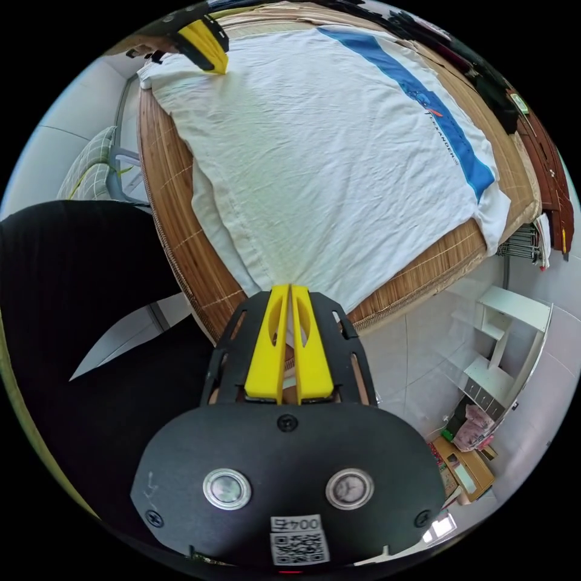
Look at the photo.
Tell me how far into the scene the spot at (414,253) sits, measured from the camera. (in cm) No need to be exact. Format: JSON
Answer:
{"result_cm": 19}
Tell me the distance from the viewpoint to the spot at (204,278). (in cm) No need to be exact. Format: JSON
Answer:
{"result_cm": 15}
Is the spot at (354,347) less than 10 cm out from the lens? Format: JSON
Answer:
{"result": true}
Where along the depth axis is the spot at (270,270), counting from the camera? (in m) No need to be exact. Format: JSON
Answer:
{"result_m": 0.16}
